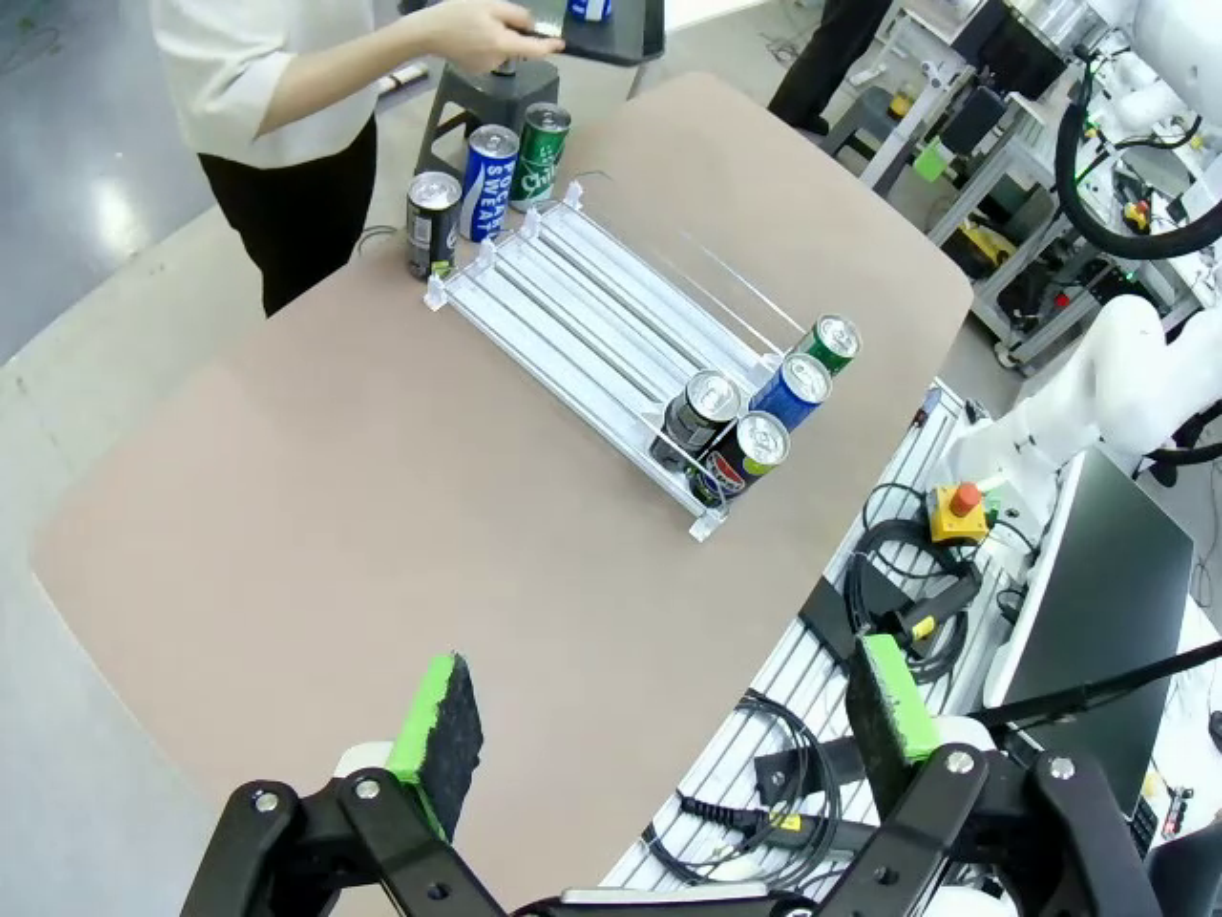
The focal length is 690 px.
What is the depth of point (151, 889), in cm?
100.7
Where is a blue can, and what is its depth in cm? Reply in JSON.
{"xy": [493, 144], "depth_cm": 64.9}
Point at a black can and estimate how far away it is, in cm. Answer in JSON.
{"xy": [701, 409], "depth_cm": 58.3}
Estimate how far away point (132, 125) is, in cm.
173.5
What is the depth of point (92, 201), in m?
1.583
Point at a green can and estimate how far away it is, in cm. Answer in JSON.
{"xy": [545, 132], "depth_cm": 68.4}
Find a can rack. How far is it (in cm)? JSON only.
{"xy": [592, 319], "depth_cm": 74.1}
